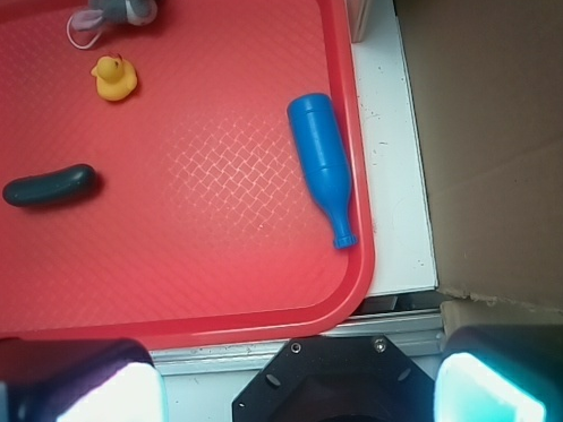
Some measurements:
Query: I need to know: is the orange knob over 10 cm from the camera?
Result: I don't see any orange knob in this image.
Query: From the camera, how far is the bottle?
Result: 26.2 cm
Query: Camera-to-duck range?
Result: 28.5 cm
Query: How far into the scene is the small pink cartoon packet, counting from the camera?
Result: This image doesn't seem to have a small pink cartoon packet in it.
